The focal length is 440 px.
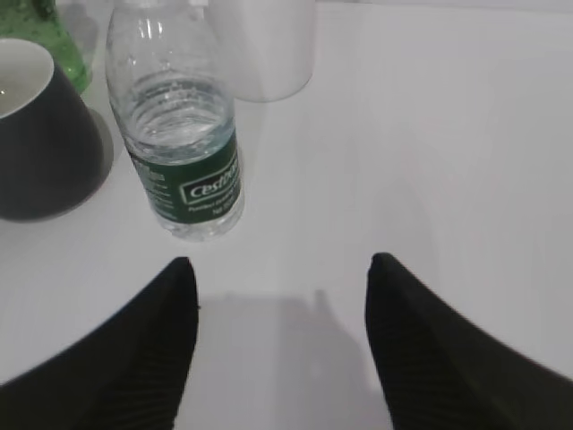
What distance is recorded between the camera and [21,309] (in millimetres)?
256

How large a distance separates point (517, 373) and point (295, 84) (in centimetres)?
30.3

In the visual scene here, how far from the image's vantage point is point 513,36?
386 mm

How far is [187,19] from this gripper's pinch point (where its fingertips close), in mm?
126

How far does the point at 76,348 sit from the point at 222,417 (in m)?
0.169

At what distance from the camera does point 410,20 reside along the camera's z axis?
15.88 inches

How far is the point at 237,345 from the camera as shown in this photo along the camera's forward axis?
0.242m

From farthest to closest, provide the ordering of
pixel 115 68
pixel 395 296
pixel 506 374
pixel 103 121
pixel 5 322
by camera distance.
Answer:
1. pixel 103 121
2. pixel 5 322
3. pixel 115 68
4. pixel 395 296
5. pixel 506 374

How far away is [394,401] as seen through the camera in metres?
0.101

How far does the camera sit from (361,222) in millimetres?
283

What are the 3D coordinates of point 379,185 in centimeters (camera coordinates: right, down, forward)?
(6.2, -0.9, 29.8)

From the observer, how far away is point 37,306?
0.841ft

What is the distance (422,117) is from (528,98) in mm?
85

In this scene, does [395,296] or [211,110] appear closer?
[395,296]

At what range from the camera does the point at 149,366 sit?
8.2cm

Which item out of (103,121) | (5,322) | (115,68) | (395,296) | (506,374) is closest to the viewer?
(506,374)

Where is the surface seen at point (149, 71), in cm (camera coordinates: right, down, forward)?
(-6.0, -5.4, 18.9)

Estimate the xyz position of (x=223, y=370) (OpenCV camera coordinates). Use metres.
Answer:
(-0.035, 0.091, 0.235)

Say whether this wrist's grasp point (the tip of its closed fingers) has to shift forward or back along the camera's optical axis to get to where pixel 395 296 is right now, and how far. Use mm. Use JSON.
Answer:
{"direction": "back", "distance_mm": 25}

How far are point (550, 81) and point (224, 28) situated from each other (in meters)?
0.257

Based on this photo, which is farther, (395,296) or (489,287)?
(489,287)

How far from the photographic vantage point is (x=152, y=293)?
0.096 metres

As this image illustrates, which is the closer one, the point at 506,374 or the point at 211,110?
the point at 506,374

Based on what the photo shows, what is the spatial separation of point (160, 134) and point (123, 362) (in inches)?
5.77

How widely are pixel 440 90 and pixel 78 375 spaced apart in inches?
13.30

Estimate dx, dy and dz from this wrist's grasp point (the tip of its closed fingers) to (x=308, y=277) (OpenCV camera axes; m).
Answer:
(0.013, 0.022, 0.142)

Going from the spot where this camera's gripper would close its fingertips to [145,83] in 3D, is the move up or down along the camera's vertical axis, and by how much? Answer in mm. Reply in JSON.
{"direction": "up", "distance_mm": 75}
